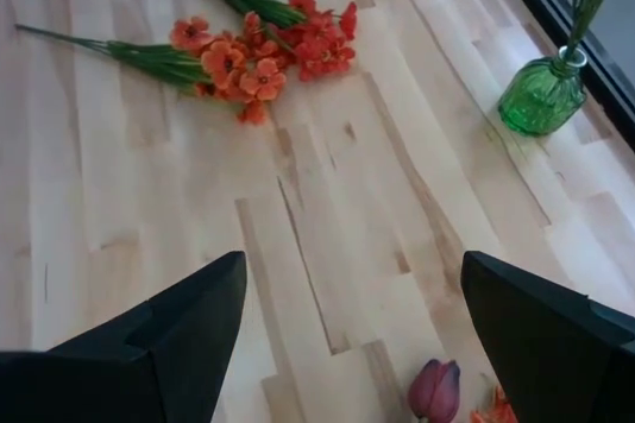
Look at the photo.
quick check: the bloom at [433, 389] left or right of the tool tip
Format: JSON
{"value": "right"}

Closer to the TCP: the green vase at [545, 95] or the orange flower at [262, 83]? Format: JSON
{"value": "orange flower"}

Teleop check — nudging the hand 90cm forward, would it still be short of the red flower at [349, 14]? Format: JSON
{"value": false}

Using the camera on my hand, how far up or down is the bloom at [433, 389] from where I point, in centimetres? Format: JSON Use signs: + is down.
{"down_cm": 16.2}

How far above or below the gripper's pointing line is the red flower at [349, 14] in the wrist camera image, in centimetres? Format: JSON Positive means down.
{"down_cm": -10.3}

